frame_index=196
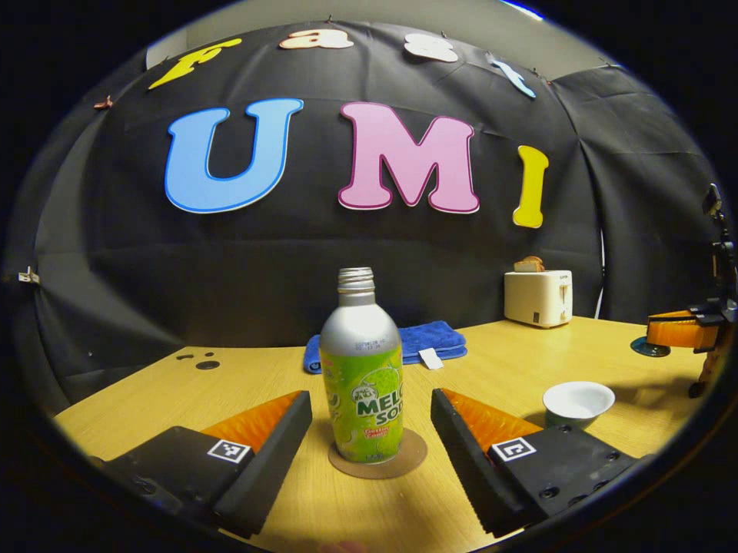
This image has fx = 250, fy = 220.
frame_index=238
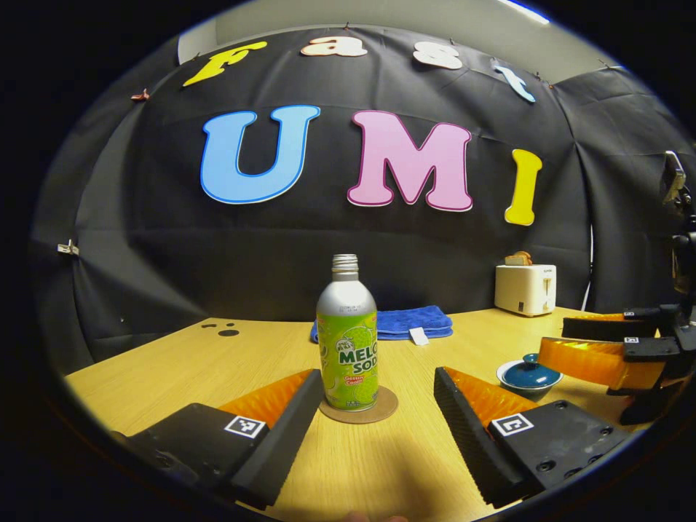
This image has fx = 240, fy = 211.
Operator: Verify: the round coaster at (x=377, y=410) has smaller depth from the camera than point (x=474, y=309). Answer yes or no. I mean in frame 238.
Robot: Yes
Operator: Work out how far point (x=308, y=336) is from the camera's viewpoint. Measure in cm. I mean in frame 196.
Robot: Roughly 47.5 cm
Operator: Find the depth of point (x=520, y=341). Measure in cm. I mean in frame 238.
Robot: Roughly 33.6 cm
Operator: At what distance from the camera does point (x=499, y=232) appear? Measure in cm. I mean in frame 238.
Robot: Roughly 54.6 cm
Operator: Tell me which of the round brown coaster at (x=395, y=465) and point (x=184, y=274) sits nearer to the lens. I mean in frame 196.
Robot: The round brown coaster at (x=395, y=465)
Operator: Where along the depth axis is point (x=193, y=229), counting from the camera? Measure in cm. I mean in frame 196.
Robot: Roughly 37.7 cm
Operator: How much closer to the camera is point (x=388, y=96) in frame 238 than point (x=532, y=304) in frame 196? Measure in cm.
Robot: 7.2 cm
